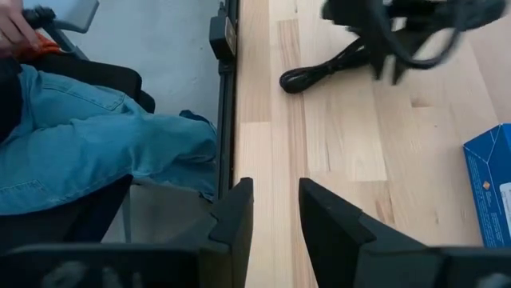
If we only count the gripper's forward direction, how far is the blue retail box @ (487,149) from the fingertips?
[A] 48 mm
[B] 296 mm
[C] 162 mm
[D] 88 mm
Answer: C
Need to know: does aligning with the blue retail box @ (487,149) require a leftward move of the jaws?
[A] No
[B] Yes
Answer: A
